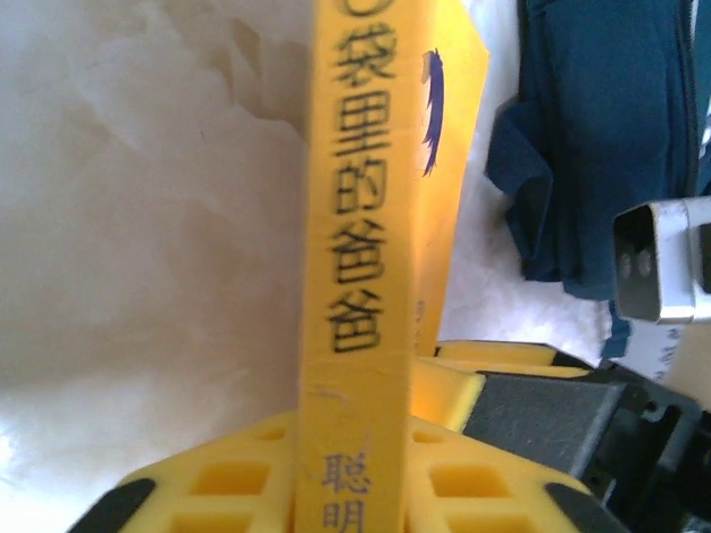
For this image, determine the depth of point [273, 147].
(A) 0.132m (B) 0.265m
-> A
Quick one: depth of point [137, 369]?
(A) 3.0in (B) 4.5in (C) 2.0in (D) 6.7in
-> B
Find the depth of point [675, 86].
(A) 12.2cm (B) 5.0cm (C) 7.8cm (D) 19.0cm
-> D
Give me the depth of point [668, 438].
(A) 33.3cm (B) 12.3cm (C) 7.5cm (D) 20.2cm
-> B
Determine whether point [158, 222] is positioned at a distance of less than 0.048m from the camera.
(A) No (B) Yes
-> A
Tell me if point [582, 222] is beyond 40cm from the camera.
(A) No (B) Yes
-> A
